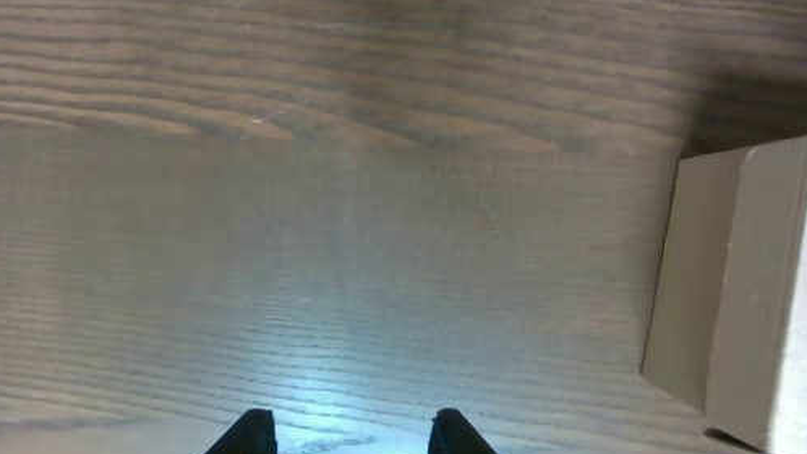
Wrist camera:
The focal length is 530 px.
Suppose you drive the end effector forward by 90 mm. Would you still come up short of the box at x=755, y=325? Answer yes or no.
yes
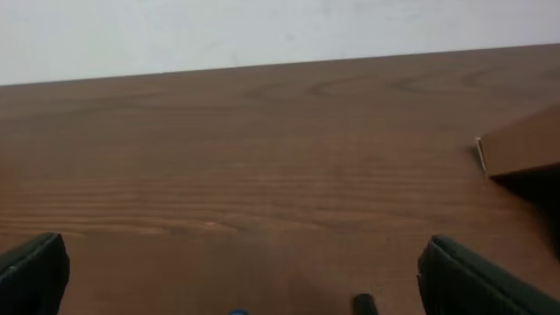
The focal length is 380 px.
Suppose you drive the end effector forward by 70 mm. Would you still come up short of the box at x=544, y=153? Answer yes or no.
yes
